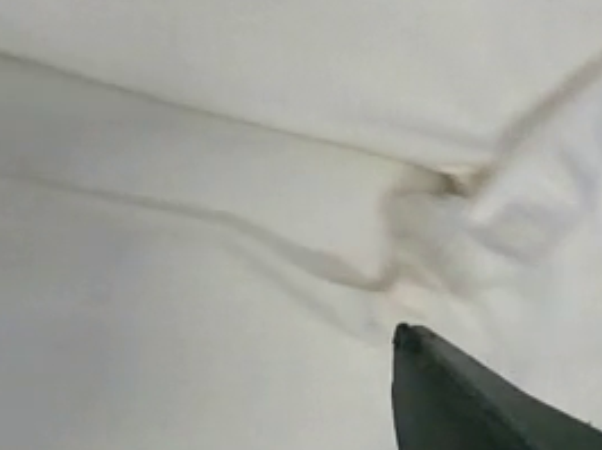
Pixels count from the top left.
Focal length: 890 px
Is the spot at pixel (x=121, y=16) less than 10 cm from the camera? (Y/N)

N.

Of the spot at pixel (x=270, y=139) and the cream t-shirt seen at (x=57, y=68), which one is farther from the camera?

The spot at pixel (x=270, y=139).

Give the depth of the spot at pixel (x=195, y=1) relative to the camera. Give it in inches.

10.6 in.

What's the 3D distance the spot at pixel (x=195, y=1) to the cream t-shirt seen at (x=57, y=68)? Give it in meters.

0.050 m.

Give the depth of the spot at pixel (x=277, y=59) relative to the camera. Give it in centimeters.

29.3 cm.

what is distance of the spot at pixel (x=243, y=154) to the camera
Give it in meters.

0.293 m.

